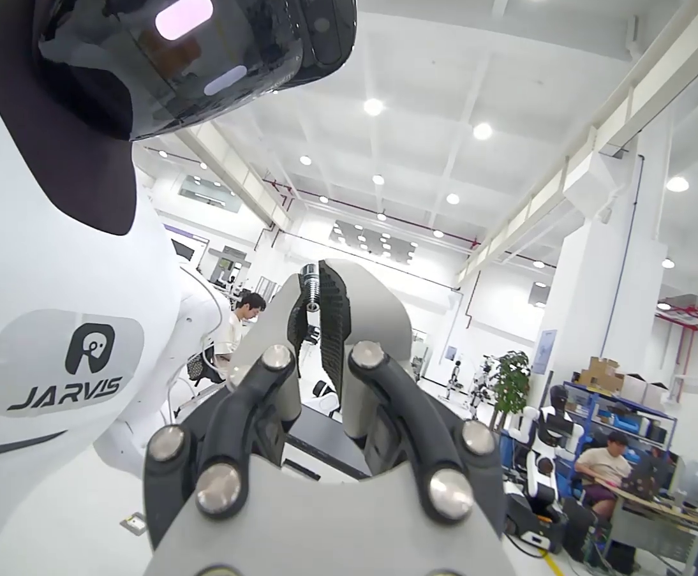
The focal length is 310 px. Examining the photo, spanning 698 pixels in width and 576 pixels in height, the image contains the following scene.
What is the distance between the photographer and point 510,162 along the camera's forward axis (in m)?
5.308

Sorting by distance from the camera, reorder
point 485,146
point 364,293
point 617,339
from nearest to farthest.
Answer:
point 364,293, point 617,339, point 485,146

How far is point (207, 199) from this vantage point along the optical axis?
7.396m

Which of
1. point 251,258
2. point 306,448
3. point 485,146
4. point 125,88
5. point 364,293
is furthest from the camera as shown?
point 251,258

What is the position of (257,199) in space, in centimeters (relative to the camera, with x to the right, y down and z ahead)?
(-231.8, -215.1, 736.7)

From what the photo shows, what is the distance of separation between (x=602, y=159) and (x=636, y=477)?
3.810 metres

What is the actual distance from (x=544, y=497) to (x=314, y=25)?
3770 mm

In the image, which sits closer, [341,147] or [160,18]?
[160,18]

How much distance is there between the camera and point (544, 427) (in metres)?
2.947

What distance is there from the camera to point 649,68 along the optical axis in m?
2.985

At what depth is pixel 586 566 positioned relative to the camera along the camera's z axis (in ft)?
8.516

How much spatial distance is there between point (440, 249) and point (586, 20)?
17.895 ft

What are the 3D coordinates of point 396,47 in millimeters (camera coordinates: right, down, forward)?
(604, -3191, 3932)

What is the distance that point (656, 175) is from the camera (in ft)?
13.809

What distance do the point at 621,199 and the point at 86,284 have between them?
19.753ft

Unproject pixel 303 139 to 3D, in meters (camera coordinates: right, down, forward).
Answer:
(-1.031, -3.121, 6.340)

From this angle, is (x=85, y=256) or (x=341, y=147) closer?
(x=85, y=256)

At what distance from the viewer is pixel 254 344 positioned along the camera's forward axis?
0.096m

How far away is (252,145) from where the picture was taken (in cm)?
678.3

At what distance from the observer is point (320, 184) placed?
7.783 metres

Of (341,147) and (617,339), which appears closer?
(617,339)

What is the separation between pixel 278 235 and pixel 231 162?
6.609ft

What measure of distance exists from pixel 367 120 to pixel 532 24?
2.759 meters
